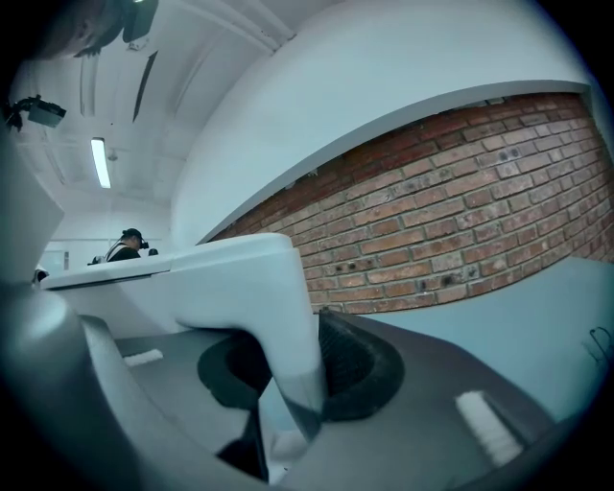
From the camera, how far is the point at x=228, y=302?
Roughly 6.4 centimeters from the viewpoint.
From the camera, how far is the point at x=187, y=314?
Roughly 6.3 centimeters from the viewpoint.
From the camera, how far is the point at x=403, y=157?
Roughly 44.0 centimeters from the viewpoint.
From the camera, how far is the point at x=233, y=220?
Roughly 99.2 centimeters from the viewpoint.
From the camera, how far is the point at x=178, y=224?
Roughly 193.4 centimeters from the viewpoint.
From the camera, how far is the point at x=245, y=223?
Roughly 100.1 centimeters from the viewpoint.
